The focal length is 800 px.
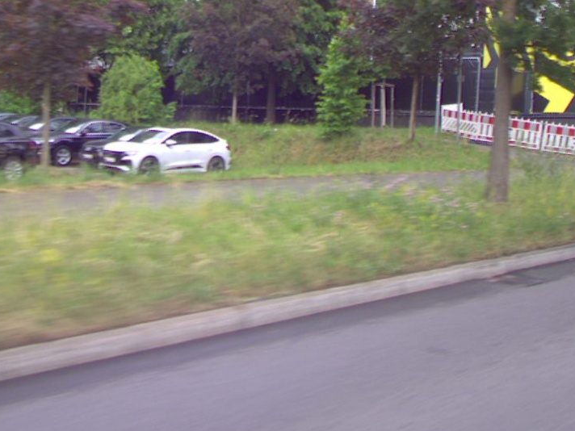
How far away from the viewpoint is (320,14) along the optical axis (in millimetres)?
32707

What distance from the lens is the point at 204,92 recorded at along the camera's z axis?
38683 millimetres

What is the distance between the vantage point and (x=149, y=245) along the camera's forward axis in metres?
7.24

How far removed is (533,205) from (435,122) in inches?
938

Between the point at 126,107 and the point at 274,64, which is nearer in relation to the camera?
the point at 126,107

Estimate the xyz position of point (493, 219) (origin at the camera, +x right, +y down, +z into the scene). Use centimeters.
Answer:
(241, 2, 1003)

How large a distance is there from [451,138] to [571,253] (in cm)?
1738

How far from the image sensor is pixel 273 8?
29955mm

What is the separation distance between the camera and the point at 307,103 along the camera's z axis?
129 ft

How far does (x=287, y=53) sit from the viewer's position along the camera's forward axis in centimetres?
2948

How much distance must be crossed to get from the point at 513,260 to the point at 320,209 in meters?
2.17

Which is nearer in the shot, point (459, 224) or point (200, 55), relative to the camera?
point (459, 224)

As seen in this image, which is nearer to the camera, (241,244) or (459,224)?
(241,244)

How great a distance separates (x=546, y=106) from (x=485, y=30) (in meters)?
24.6

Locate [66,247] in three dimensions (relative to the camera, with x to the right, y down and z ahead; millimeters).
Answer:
(-1982, 286, 7081)

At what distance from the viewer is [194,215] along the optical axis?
9326 millimetres

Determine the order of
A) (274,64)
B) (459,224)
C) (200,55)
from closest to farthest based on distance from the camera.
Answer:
(459,224) → (200,55) → (274,64)

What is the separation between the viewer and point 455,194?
452 inches

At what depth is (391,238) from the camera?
8.55 m

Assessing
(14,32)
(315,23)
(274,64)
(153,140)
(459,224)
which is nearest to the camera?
(459,224)

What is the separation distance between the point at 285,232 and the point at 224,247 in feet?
2.00

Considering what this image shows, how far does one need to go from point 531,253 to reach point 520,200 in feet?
8.64

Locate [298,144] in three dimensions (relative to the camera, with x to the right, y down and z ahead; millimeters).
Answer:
(340, -2398, 27910)
